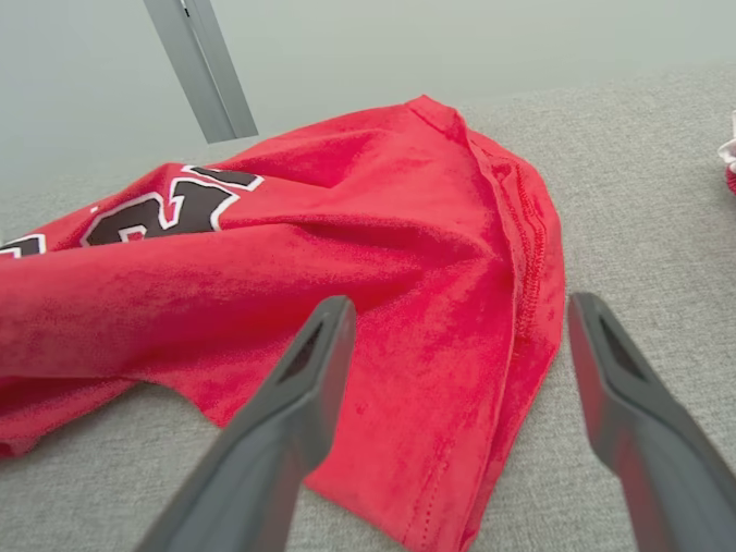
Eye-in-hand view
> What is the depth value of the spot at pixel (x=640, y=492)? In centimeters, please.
About 7.1 cm from the camera.
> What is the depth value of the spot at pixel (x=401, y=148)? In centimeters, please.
About 29.8 cm from the camera.
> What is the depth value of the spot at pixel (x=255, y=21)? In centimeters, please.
About 66.7 cm from the camera.
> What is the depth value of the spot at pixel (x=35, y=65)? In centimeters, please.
About 71.4 cm from the camera.
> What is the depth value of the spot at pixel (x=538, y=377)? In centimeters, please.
About 18.4 cm from the camera.
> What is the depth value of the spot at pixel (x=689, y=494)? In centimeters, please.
About 6.3 cm from the camera.
